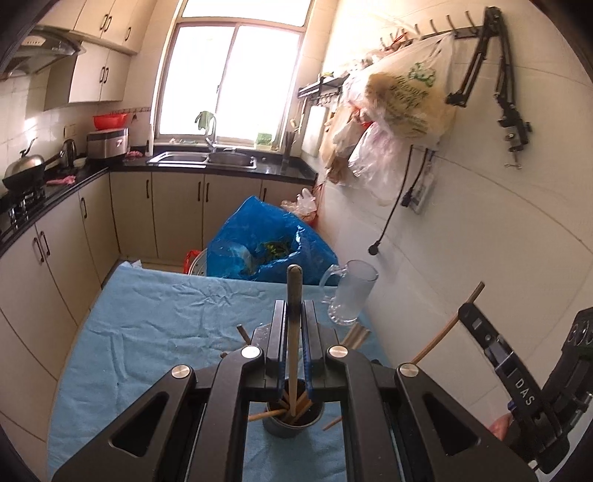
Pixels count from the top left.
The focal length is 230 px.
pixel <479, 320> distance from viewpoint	5 inches
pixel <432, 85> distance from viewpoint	13 inches
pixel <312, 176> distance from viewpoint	58 inches
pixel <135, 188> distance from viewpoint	48 inches
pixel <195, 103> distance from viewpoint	60 inches
